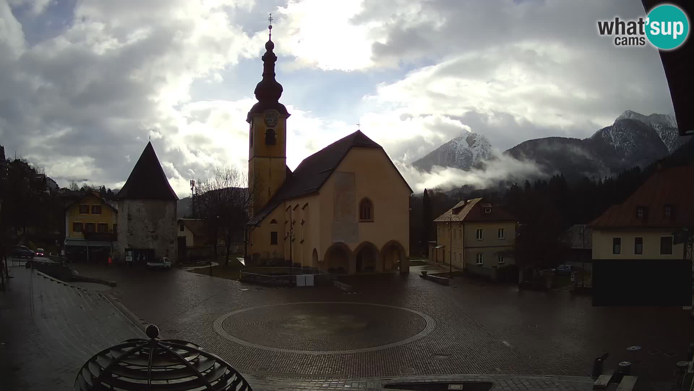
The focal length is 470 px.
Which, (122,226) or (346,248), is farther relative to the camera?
(122,226)

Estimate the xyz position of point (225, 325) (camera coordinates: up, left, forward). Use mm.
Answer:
(-5384, 5024, 19391)

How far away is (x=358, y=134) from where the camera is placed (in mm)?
39875

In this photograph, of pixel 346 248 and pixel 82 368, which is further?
pixel 346 248

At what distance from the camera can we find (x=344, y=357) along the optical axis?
15164 millimetres

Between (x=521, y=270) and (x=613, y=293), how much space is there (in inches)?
301

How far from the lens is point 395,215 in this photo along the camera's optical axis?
3941cm

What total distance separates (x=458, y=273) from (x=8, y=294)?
3130 centimetres

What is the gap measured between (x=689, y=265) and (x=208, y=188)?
4935 cm

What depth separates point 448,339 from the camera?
679 inches

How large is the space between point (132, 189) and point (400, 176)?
2537cm

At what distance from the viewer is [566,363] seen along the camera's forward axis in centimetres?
1408

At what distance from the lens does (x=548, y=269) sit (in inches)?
1815

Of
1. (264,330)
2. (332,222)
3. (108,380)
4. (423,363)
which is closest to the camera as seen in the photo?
(108,380)

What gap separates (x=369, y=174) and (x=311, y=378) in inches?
1059

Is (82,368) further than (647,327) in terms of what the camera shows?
No

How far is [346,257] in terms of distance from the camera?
38.6 meters

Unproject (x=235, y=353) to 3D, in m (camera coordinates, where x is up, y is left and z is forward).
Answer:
(-5.21, 3.67, 15.41)

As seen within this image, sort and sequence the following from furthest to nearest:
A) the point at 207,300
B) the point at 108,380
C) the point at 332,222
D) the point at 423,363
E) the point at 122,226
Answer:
the point at 122,226
the point at 332,222
the point at 207,300
the point at 423,363
the point at 108,380

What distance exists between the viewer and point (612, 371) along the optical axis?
1305 cm

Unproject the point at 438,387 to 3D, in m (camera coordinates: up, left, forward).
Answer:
(-4.98, -2.38, 12.13)

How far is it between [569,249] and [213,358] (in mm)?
48999

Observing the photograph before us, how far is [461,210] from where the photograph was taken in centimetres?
5006
